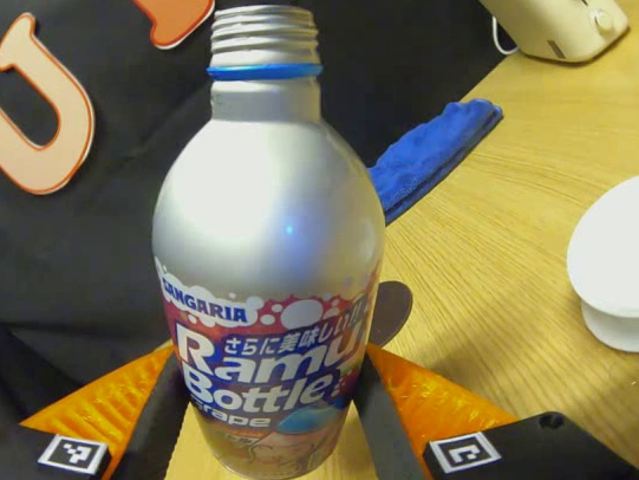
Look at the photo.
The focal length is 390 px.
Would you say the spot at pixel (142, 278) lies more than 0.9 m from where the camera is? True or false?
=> False
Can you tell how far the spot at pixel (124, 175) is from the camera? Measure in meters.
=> 0.543 m
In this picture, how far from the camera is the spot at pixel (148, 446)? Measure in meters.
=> 0.076 m
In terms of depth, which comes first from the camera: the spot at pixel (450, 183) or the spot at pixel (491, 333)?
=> The spot at pixel (491, 333)
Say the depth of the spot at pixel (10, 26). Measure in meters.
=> 0.394 m
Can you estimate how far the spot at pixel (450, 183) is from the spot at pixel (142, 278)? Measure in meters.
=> 0.545 m
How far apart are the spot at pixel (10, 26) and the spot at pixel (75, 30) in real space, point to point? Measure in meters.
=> 0.170 m
